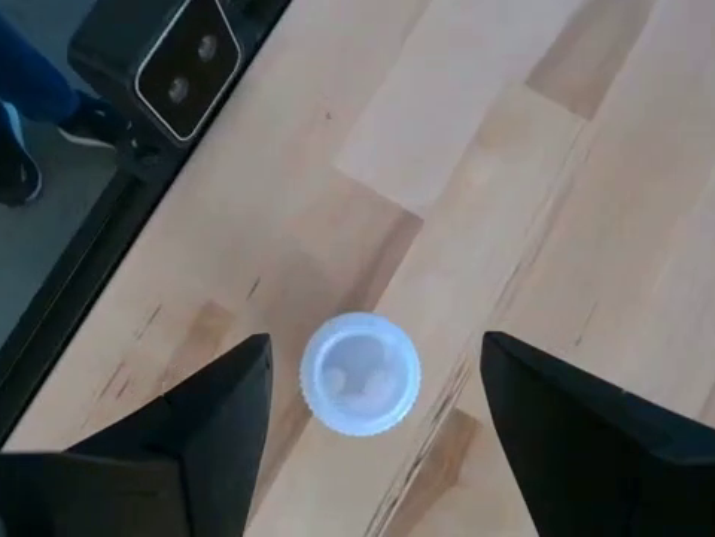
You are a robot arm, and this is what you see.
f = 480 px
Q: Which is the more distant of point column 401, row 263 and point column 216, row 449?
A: point column 401, row 263
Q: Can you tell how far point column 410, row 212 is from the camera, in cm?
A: 18.9
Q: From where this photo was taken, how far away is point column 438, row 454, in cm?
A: 17.8
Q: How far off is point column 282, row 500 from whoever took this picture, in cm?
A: 17.4
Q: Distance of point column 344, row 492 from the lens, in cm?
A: 17.5
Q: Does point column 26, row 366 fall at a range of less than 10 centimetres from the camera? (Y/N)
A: N
